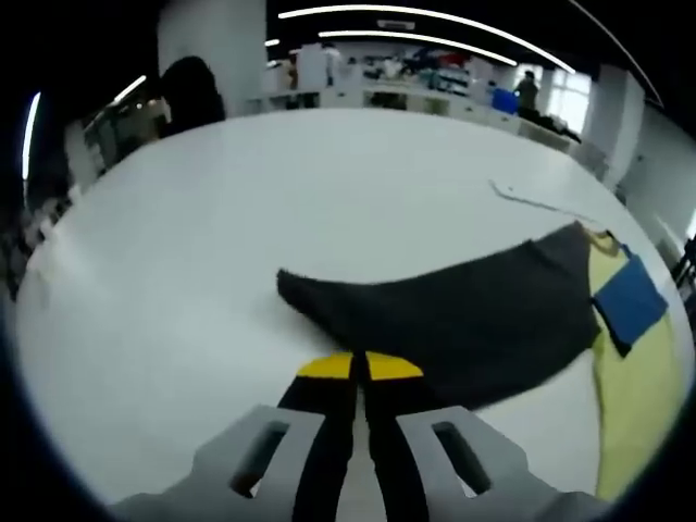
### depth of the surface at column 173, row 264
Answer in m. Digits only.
0.184

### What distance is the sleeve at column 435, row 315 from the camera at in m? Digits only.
0.143

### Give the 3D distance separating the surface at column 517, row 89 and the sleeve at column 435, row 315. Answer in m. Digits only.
5.138

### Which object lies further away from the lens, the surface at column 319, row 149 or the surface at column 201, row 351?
surface at column 319, row 149

